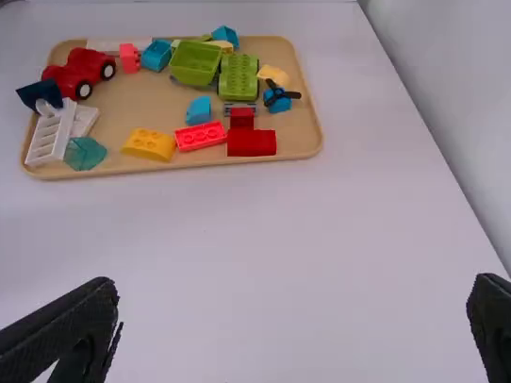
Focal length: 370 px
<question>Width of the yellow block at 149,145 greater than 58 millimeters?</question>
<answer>Nope.</answer>
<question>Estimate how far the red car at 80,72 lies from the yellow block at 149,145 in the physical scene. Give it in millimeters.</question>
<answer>166 millimeters.</answer>
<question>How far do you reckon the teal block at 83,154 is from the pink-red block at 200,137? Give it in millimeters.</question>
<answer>141 millimeters.</answer>
